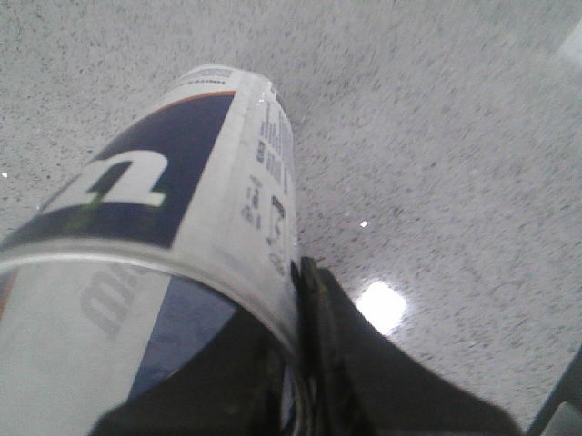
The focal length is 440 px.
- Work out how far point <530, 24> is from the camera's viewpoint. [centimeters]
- around 34.1 cm
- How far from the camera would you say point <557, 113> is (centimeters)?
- around 32.5 cm
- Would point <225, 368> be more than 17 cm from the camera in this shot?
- no
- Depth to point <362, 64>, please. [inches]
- around 13.1 in
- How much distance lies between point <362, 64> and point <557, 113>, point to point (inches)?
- around 5.7 in
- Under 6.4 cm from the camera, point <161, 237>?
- no
